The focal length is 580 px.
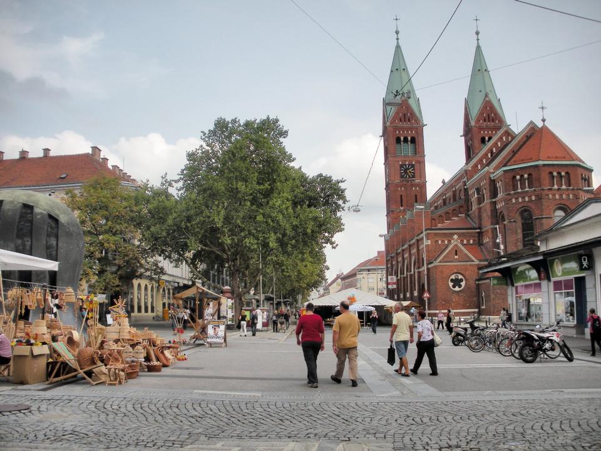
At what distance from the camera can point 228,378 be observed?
12.6 m

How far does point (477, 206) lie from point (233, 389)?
190 feet

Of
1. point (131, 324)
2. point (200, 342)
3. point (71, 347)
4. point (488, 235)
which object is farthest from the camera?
point (488, 235)

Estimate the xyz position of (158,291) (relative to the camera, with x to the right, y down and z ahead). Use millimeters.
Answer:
(-15951, 7397, 65375)

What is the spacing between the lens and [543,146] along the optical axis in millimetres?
57000

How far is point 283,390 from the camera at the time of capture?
10844mm

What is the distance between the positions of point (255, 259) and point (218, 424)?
37.2m

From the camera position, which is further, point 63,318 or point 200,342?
point 200,342

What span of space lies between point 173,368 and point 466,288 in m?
49.5

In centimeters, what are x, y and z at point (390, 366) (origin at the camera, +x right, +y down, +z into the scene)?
(236, 369, 1534)

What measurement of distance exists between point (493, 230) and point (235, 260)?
29581mm

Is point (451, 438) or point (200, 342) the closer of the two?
point (451, 438)

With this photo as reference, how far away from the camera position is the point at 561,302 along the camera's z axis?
85.3ft

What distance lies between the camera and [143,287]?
60.9 meters

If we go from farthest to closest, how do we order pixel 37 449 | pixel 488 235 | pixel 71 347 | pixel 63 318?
pixel 488 235 → pixel 63 318 → pixel 71 347 → pixel 37 449

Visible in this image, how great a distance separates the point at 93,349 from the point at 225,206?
3034 centimetres

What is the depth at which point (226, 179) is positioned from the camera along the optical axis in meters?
41.7

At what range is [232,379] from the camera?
40.7ft

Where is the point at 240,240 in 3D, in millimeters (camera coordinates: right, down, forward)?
(-4235, 1042, 41344)

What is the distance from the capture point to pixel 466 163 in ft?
250

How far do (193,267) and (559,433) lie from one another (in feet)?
136

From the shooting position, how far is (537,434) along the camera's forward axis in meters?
6.77

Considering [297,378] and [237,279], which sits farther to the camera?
[237,279]
